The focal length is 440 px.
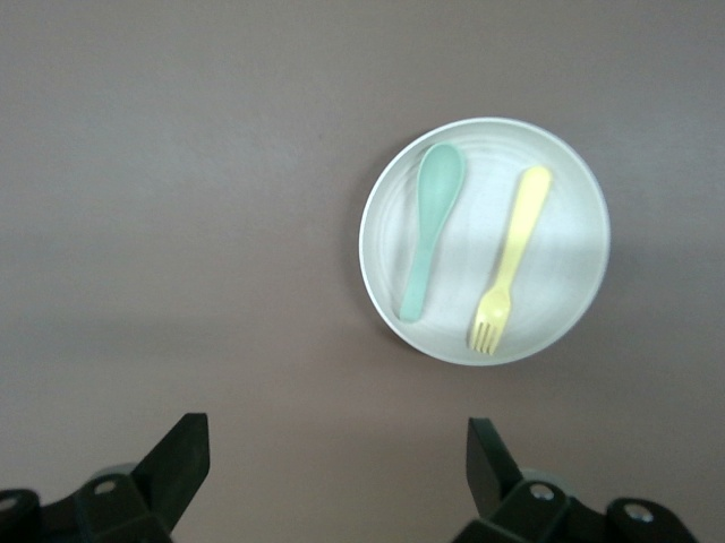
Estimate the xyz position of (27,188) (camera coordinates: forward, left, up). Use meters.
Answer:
(0.373, 0.290, 0.076)

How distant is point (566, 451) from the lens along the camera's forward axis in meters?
0.407

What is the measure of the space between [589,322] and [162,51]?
0.430 m

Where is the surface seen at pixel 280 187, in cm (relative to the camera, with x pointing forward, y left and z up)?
(37.2, 7.3, 7.6)

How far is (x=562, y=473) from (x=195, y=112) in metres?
0.461

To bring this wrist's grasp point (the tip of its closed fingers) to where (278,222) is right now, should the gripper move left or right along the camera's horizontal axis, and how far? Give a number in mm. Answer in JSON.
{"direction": "left", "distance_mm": 65}

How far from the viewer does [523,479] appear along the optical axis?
115 mm

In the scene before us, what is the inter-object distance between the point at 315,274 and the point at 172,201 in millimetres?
136

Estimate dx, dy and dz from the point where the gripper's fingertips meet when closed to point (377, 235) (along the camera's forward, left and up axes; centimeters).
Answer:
(21.0, -2.0, 9.7)

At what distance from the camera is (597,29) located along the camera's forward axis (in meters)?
0.350

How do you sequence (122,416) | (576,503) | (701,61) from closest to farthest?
(576,503)
(701,61)
(122,416)

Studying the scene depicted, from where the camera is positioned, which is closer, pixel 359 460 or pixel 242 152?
pixel 242 152

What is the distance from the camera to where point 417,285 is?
0.372 m

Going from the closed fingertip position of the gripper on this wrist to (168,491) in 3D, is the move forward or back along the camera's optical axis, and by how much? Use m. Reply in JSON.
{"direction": "back", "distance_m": 0.043}

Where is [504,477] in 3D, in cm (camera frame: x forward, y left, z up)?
(11.5, -3.7, -5.3)

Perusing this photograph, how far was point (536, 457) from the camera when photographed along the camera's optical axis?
0.408 meters

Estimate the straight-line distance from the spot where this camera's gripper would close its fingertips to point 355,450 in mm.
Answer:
264

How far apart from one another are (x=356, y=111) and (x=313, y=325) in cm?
18.6

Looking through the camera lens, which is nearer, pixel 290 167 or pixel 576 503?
pixel 576 503

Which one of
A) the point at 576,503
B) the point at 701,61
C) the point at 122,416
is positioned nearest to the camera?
the point at 576,503

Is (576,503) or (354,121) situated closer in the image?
(576,503)

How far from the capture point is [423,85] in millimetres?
358

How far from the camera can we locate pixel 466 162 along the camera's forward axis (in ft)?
1.201

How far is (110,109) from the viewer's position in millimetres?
362

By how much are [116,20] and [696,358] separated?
0.573 metres

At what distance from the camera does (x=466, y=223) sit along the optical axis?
37.5 centimetres

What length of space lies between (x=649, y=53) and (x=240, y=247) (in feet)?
1.223
